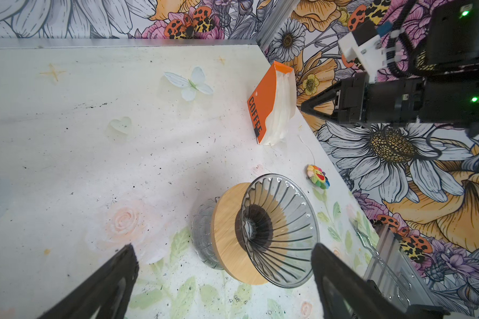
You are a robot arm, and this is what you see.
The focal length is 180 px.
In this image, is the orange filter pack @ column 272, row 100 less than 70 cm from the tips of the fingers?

yep

